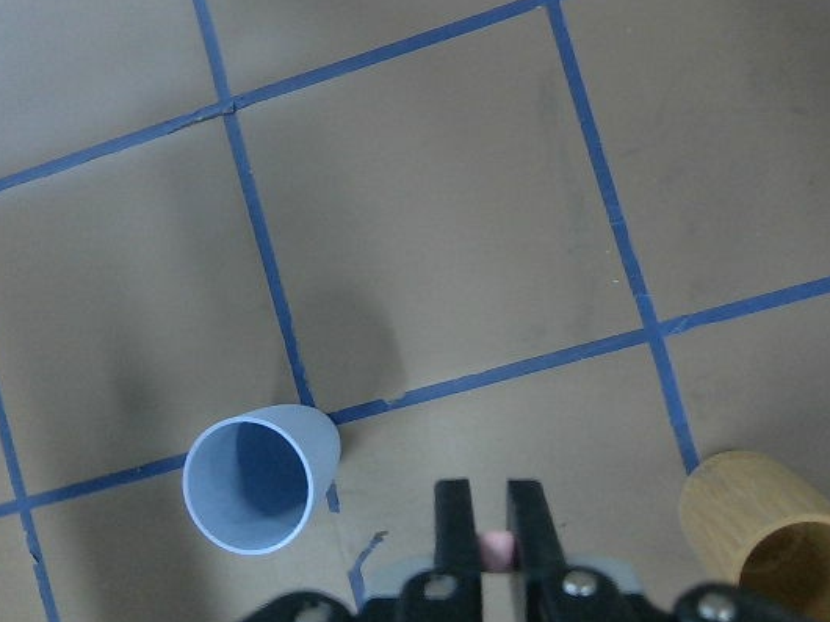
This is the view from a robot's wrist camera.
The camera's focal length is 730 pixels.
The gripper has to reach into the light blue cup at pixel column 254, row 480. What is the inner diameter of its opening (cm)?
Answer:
7 cm.
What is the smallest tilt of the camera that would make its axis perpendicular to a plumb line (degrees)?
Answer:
80°.
